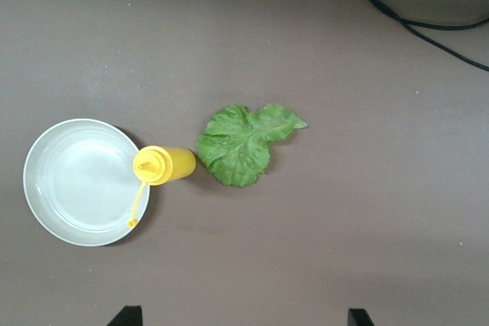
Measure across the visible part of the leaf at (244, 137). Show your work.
Actual size: about 14.3 cm
Edge pixels: (212, 173), (274, 105)
Apparent size = sqrt((274 - 212)^2 + (173 - 105)^2) = 92 px
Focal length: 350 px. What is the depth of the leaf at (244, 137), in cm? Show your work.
Depth = focal length * actual size / apparent size = 350 * 14.3 / 92 = 54.4 cm
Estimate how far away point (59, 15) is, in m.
0.539
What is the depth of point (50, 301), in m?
0.588
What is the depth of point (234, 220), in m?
0.566
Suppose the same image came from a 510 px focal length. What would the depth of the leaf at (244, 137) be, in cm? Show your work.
Depth = focal length * actual size / apparent size = 510 * 14.3 / 92 = 79.3 cm
